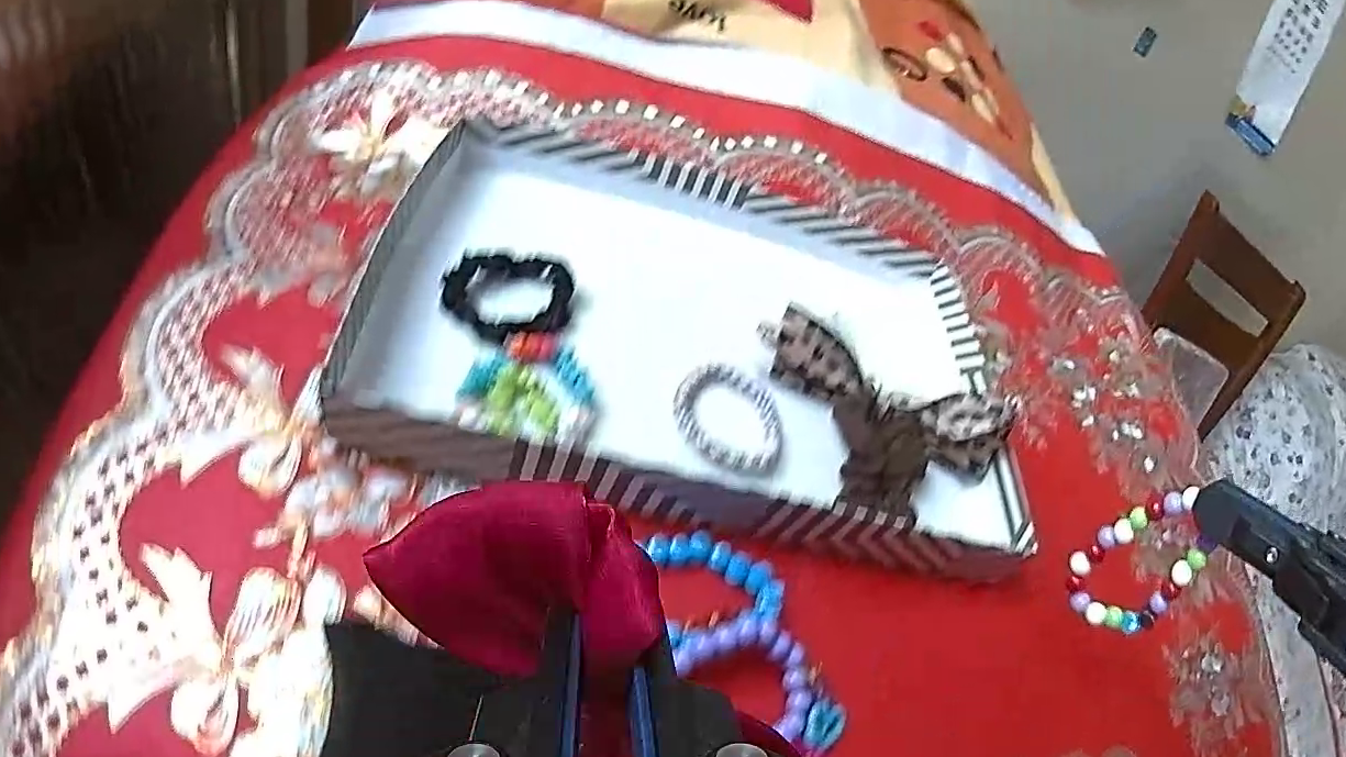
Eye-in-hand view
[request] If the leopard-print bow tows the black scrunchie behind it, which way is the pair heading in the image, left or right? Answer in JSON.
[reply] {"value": "right"}
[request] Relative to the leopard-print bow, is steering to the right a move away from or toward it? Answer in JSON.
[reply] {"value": "toward"}
